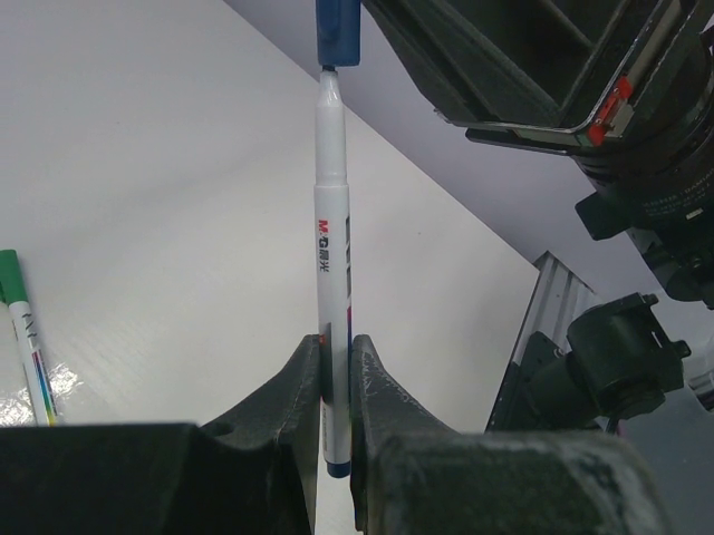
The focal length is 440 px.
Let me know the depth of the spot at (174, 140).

437 millimeters

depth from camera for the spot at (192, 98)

493 millimeters

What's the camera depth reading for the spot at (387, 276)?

469 millimeters

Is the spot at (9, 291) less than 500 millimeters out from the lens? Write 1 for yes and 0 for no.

1

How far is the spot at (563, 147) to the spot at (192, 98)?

466 millimeters

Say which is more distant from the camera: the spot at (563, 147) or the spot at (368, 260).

The spot at (368, 260)

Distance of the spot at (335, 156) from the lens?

116 millimeters

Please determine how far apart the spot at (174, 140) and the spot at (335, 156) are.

383 millimeters

